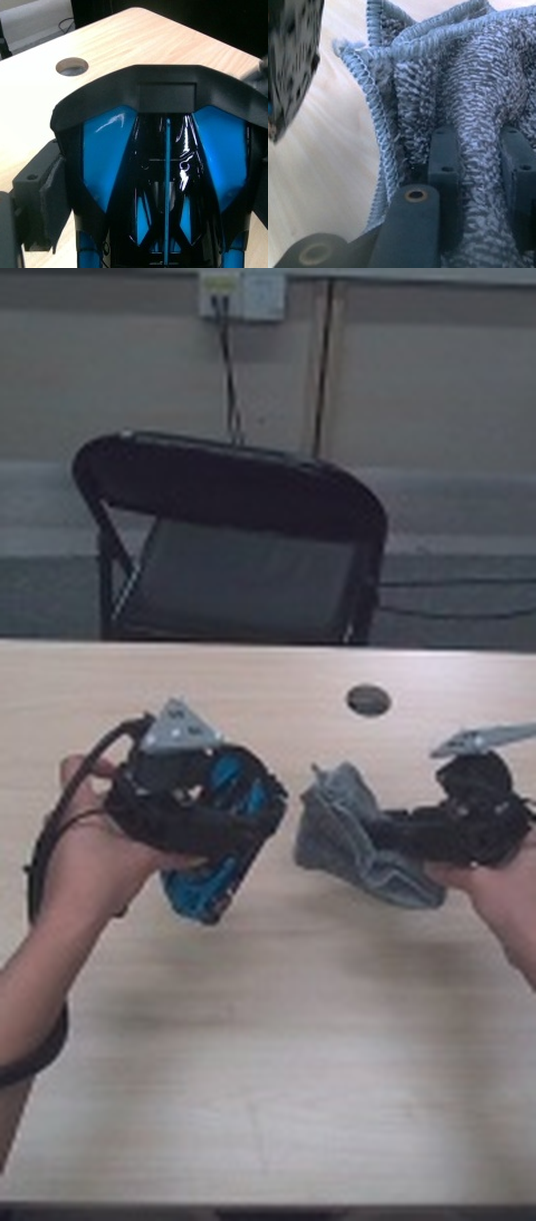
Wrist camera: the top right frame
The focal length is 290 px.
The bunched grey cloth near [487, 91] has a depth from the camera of 9 centimeters.
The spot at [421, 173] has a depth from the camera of 9 centimeters.
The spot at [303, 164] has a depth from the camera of 28 centimeters.
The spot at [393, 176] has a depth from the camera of 9 centimeters.
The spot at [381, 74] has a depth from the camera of 9 centimeters.
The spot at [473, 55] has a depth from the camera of 10 centimeters.
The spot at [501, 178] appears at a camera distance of 8 centimeters.
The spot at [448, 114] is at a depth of 10 centimeters.
